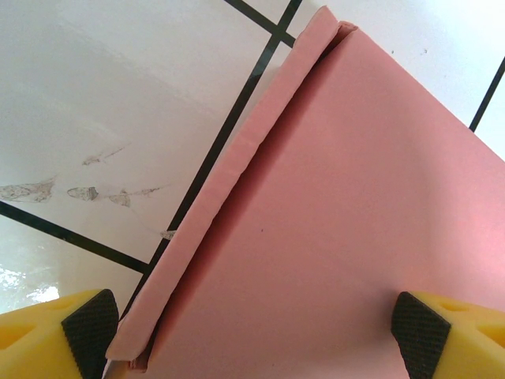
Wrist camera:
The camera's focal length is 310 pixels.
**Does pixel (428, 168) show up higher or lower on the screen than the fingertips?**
Pixel (428, 168) is higher in the camera image.

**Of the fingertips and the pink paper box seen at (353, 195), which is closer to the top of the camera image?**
The pink paper box seen at (353, 195) is nearer the top of the camera image than the fingertips.

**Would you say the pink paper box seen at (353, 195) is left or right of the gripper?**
Right, as far as I can tell.

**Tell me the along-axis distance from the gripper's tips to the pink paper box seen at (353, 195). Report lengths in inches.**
Estimated 0.8 inches.

